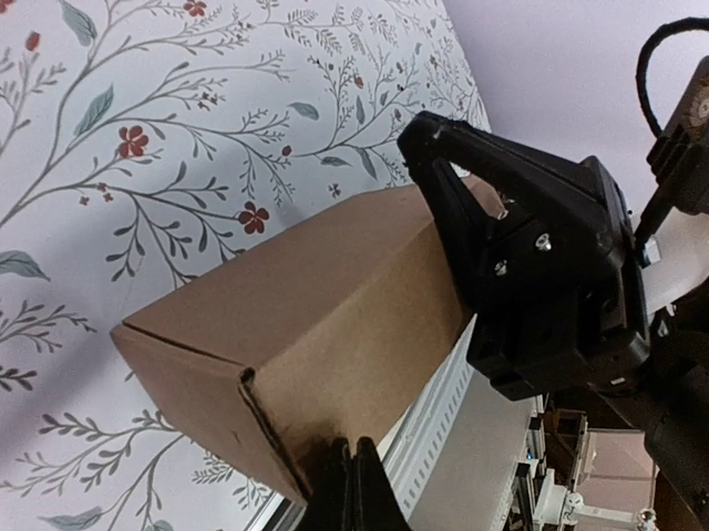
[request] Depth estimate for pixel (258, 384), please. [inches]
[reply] 2.9 inches.
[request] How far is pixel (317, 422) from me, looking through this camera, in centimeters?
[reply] 8.8 centimeters.
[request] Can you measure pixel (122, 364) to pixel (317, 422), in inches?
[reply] 3.7 inches.
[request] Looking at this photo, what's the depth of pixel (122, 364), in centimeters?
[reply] 13.0 centimeters.
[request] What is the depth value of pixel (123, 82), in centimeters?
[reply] 13.4 centimeters.
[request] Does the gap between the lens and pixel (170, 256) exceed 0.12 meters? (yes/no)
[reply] Yes.
